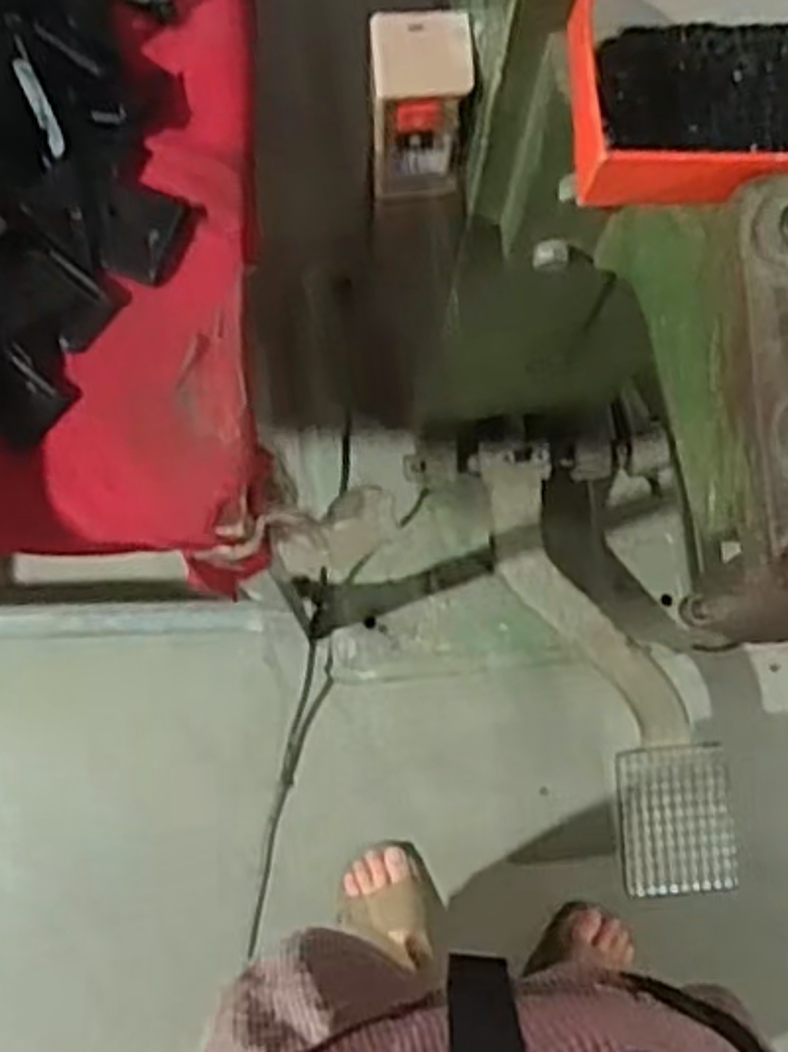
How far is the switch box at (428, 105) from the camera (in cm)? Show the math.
Endpoints: (421, 11), (427, 196)
True size ≈ 9.9 cm
Apparent size = √((427 − 421)² + (196 − 11)²) = 185 px
Focal length ≈ 1100 px
Distance from the camera = focal length × true size ÷ apparent size = 1100 × 9.9 ÷ 185 = 58.9 cm
